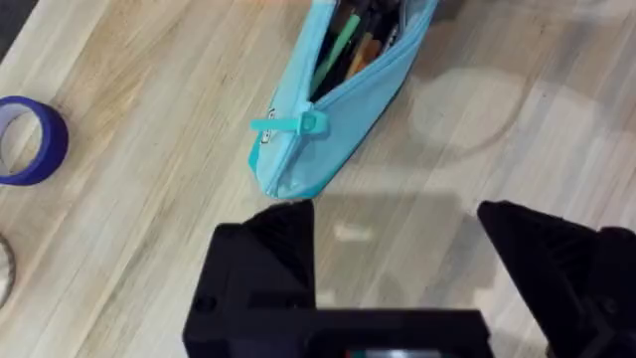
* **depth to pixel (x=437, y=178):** 35 centimetres
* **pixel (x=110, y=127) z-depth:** 40 centimetres
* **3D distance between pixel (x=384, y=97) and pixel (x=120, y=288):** 33 centimetres
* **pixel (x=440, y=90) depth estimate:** 36 centimetres
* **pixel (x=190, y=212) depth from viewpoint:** 38 centimetres
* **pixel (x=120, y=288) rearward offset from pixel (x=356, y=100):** 8 centimetres
